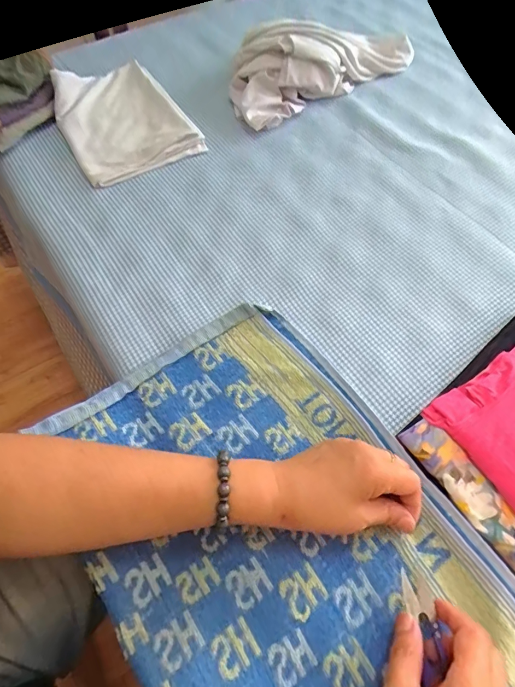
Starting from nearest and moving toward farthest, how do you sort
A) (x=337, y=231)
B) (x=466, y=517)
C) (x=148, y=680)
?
1. (x=148, y=680)
2. (x=466, y=517)
3. (x=337, y=231)

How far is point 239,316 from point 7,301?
3.063ft

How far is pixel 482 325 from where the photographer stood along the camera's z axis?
44.7cm

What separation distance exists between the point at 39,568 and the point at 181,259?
33.1 centimetres

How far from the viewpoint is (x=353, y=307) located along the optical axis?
454 millimetres

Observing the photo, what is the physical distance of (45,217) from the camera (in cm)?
93.3

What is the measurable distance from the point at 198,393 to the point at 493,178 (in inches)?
18.74

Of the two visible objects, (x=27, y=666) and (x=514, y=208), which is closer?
(x=27, y=666)

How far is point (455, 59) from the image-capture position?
27.33 inches

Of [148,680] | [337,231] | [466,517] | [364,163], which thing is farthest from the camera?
[364,163]

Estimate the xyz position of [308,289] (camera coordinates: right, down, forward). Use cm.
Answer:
(5.7, -6.2, 46.2)

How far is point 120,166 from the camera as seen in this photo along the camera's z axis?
50.9 centimetres

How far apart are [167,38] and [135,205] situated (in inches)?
16.75

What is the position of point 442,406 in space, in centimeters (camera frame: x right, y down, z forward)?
(16.7, 5.7, 36.8)

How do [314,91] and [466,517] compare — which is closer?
[466,517]

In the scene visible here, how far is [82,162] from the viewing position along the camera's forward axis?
21.14 inches

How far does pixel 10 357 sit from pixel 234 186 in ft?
2.439

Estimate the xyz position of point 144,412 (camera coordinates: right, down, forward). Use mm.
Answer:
(-109, 66, 391)

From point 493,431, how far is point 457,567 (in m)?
0.115

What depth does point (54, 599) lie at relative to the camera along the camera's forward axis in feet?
1.162

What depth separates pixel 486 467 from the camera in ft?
1.110

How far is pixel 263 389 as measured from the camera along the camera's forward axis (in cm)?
40.3

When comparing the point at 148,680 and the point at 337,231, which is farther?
the point at 337,231
